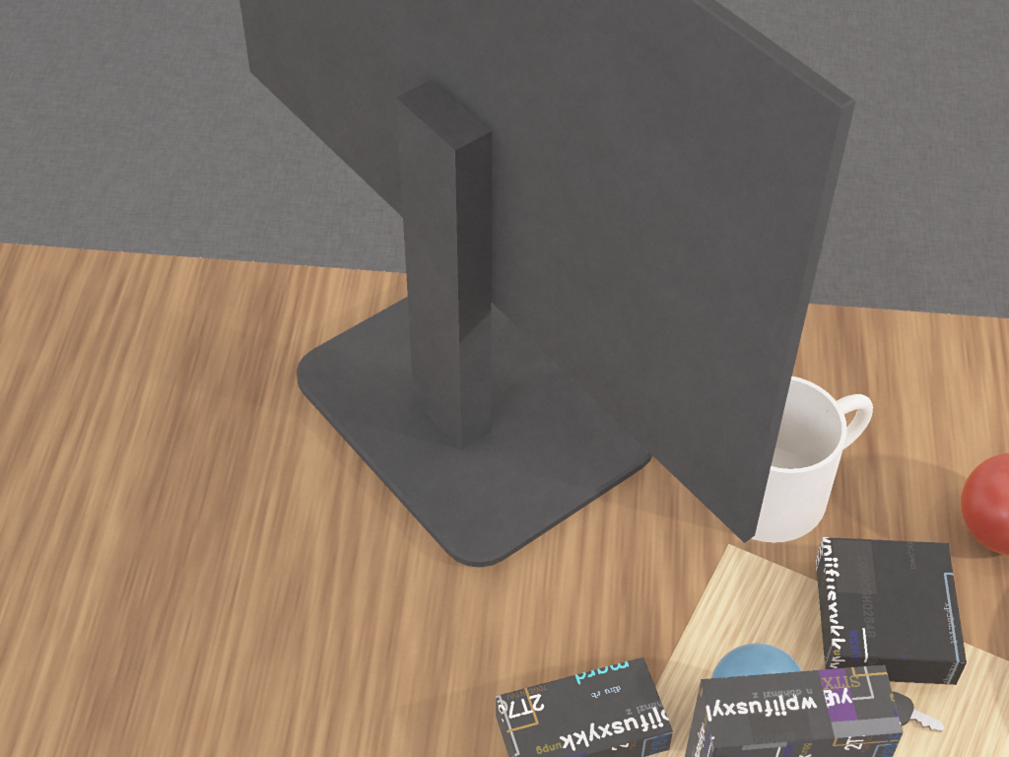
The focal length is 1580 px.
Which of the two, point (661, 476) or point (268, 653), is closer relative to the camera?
point (268, 653)

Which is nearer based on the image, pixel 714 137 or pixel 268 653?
pixel 714 137

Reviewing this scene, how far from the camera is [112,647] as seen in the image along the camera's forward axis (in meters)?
0.979

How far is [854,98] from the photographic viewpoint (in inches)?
99.41

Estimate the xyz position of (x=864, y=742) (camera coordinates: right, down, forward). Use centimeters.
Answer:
(17.1, 17.3, 75.0)

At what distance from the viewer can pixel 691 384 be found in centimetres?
82.8

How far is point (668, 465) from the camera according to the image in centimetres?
89.3

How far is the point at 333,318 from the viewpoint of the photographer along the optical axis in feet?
3.782

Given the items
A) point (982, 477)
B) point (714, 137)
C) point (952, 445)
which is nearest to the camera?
point (714, 137)

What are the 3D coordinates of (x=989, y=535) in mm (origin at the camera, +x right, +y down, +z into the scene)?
(306, 99, 998)

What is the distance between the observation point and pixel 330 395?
43.07 inches

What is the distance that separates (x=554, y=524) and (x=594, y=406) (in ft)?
0.325

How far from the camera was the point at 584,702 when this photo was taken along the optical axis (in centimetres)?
92.8

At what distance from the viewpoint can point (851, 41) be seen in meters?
2.615

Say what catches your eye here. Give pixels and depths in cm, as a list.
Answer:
- monitor (580, 231): 84.4 cm

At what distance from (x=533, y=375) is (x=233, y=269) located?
249 millimetres

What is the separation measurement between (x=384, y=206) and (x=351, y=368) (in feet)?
4.189

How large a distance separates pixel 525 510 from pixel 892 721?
341 millimetres
